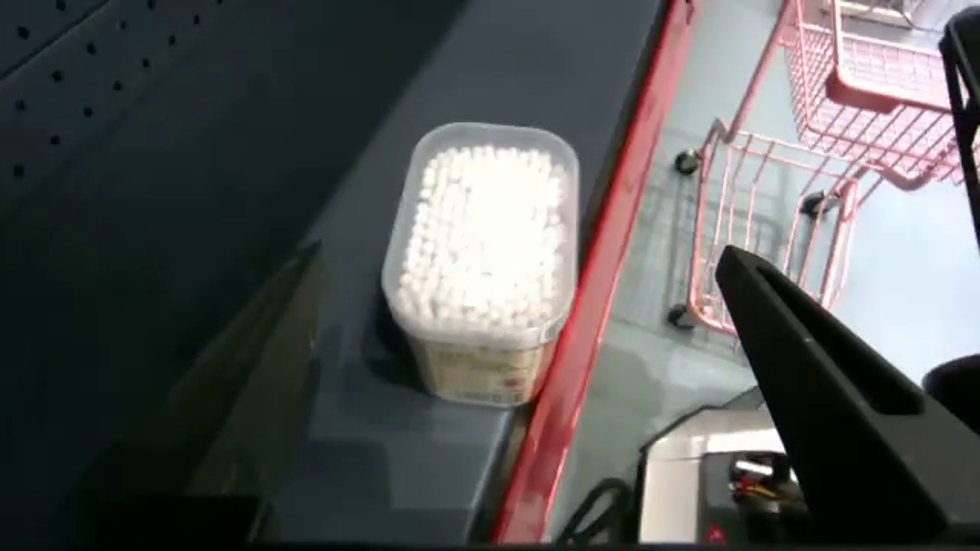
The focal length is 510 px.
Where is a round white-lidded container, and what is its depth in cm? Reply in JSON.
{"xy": [481, 262], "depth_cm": 16.6}
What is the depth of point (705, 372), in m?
1.23
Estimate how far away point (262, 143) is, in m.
0.31
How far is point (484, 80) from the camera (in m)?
0.32
